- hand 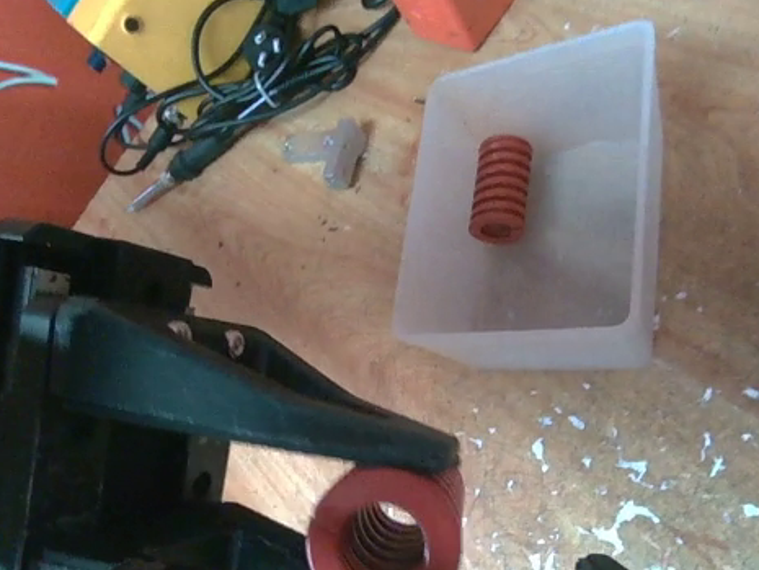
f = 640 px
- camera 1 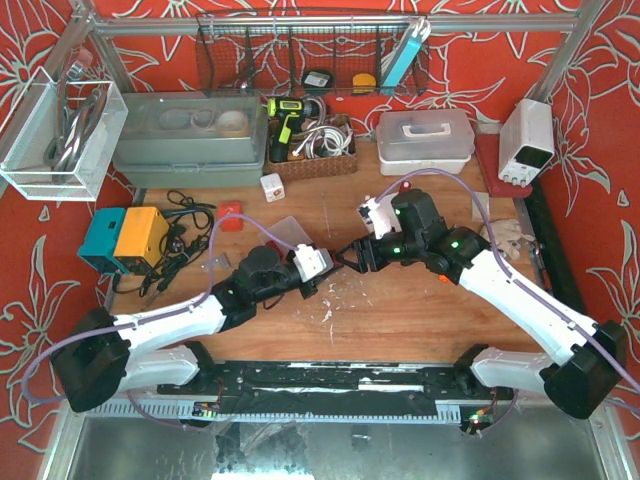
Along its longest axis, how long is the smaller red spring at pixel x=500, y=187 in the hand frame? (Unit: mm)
60
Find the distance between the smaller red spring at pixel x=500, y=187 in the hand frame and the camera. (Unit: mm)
340
